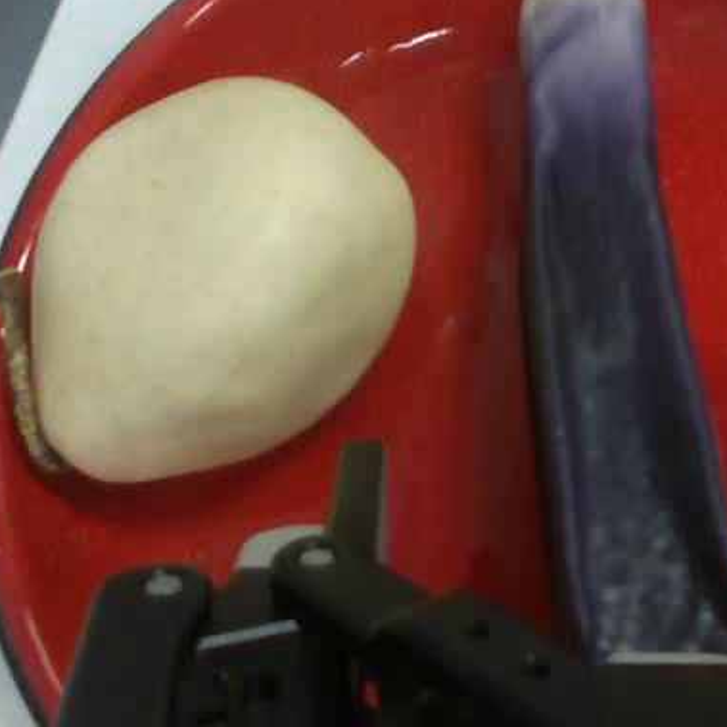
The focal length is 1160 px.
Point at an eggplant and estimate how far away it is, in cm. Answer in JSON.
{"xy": [649, 572], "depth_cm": 20.9}
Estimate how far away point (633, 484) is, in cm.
21.6
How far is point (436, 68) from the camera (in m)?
0.298
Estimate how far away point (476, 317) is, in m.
0.274
